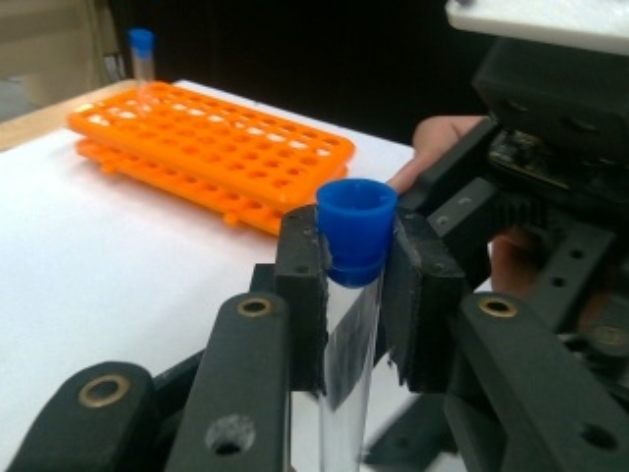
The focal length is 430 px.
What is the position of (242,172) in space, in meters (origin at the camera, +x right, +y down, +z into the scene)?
(-0.056, -0.050, 0.333)

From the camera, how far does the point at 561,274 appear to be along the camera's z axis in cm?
11.4

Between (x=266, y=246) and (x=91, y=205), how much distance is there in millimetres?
157

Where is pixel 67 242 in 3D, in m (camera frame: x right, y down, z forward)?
(-0.189, 0.005, 0.321)

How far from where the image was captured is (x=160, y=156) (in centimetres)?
34.7

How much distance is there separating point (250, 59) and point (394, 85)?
456 mm

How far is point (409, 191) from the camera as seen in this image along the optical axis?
0.161 meters

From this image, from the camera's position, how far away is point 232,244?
0.339 m

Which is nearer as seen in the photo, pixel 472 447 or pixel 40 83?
pixel 472 447

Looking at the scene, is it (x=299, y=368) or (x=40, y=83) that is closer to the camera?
(x=299, y=368)

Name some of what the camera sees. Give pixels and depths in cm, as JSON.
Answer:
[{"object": "blue cap", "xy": [356, 227], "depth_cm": 9.6}]

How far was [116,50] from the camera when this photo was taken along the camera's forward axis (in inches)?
65.42

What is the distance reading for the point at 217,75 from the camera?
4.388 ft

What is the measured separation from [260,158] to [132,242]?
12.2 centimetres

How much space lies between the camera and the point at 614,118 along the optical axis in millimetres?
112

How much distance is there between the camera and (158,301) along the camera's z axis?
11.25 inches

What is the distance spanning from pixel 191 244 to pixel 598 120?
0.281 meters

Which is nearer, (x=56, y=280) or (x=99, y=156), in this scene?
(x=56, y=280)
